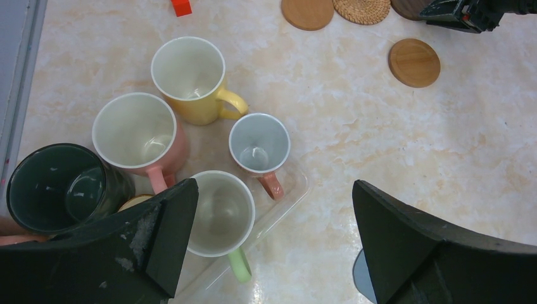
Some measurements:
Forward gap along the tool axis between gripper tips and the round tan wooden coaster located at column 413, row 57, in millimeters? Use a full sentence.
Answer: To be level with the round tan wooden coaster located at column 413, row 57, the gripper must still advance 335 mm.
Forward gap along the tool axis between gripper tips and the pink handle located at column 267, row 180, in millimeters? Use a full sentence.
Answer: To be level with the pink handle located at column 267, row 180, the gripper must still advance 93 mm.
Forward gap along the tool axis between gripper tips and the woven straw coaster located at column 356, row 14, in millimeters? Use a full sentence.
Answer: To be level with the woven straw coaster located at column 356, row 14, the gripper must still advance 401 mm.
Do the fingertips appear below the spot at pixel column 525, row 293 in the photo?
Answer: No.
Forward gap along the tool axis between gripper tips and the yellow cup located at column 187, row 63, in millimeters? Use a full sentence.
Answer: To be level with the yellow cup located at column 187, row 63, the gripper must still advance 225 mm.
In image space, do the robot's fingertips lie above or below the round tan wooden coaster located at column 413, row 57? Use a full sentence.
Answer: In the picture, the robot's fingertips are below the round tan wooden coaster located at column 413, row 57.
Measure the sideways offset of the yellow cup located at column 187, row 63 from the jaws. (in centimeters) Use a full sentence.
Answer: I need to move sideways to line up with the yellow cup located at column 187, row 63, and the move is 10.8 cm left.
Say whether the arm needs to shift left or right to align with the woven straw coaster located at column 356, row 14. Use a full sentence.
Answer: The lateral correction needed for the woven straw coaster located at column 356, row 14 is to the right.
